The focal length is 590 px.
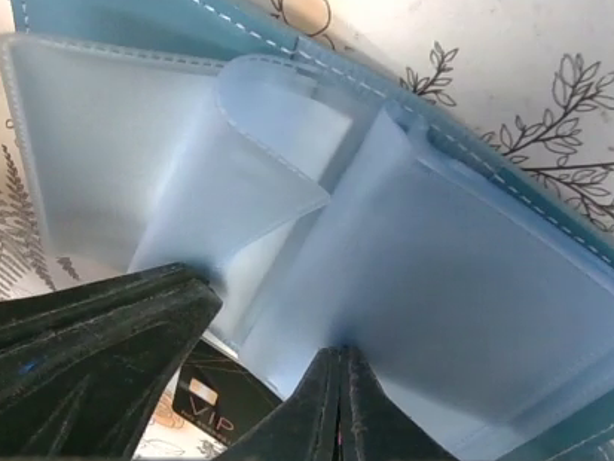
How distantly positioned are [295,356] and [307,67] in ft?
0.263

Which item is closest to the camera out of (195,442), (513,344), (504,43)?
(504,43)

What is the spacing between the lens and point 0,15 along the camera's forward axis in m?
0.154

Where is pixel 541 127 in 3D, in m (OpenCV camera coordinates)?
(0.041, -0.018, 0.101)

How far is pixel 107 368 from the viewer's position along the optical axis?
0.140 metres

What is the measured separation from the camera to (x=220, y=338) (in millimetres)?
177

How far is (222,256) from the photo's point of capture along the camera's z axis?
5.99 inches

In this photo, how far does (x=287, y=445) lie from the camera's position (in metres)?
0.083

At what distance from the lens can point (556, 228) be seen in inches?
4.13

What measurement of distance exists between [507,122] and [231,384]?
0.429ft

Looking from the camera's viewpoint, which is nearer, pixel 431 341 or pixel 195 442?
pixel 431 341

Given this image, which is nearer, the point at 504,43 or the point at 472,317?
the point at 504,43

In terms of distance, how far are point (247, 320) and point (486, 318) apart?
70mm

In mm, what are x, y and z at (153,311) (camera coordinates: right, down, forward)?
(-37, 20, 144)

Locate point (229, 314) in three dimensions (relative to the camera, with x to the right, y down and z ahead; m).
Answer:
(-0.022, 0.024, 0.167)

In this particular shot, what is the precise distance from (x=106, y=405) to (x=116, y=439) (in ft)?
0.044

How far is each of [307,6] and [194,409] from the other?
0.513 feet

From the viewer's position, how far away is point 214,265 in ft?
0.511

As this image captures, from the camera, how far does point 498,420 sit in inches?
5.23

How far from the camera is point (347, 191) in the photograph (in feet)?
0.393

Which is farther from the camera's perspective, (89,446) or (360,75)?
(89,446)

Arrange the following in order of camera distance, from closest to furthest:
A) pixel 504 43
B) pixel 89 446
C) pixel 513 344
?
pixel 504 43, pixel 513 344, pixel 89 446

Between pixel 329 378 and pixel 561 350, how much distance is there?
4.8cm
